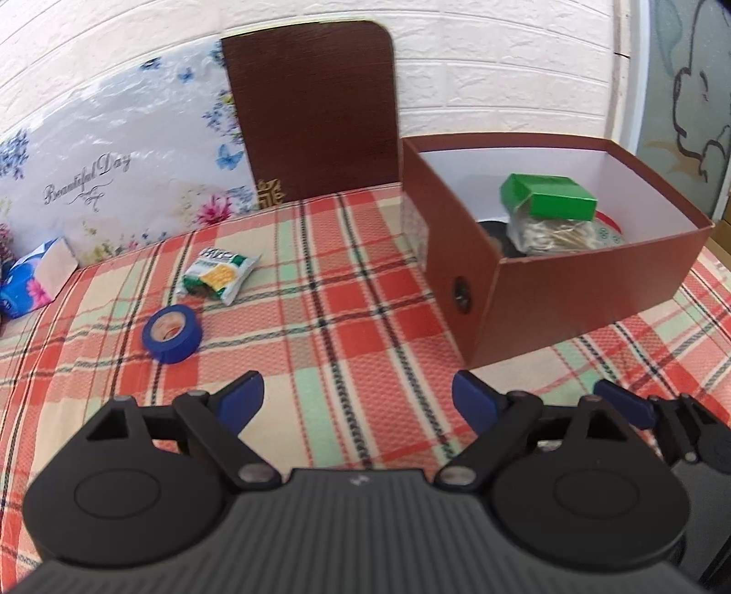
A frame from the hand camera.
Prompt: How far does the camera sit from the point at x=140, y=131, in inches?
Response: 13.5

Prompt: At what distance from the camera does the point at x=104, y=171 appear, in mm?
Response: 354

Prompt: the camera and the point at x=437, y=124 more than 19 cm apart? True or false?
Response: true

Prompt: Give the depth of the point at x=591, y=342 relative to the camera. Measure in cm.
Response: 24.3

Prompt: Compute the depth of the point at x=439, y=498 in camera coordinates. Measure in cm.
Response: 5.3

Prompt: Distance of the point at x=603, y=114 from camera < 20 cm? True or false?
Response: false

